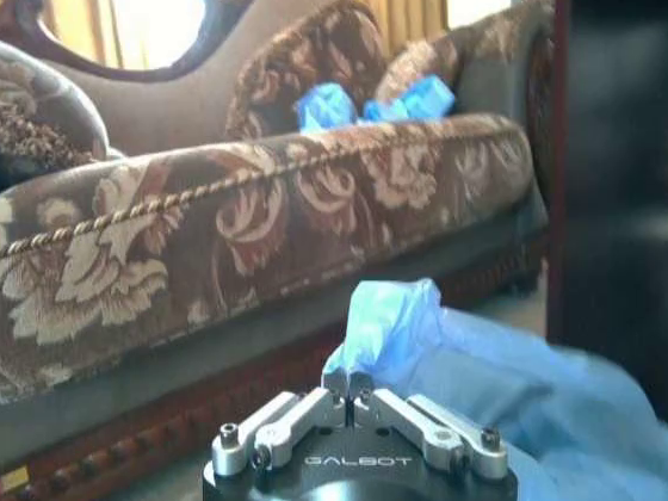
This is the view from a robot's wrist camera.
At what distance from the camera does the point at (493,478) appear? 12 cm
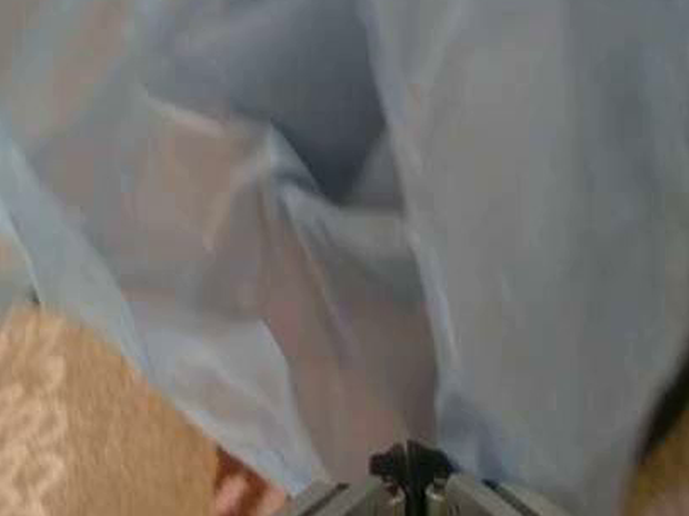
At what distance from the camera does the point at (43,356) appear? 64 cm
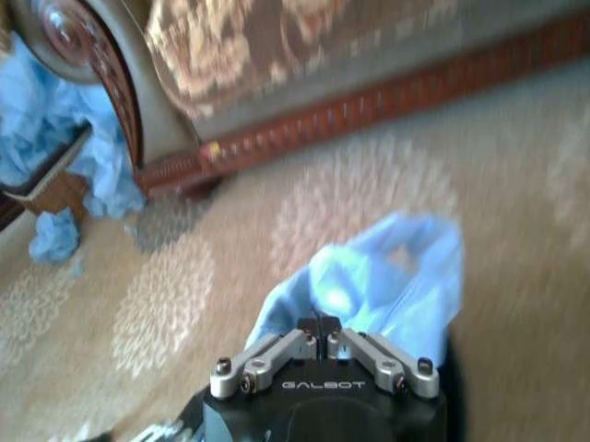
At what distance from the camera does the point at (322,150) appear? 90 cm
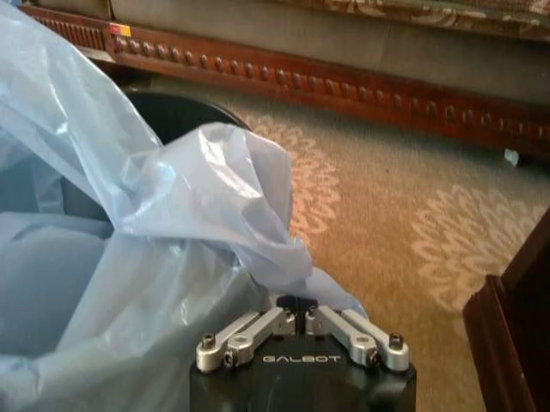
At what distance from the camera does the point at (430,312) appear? 46 cm
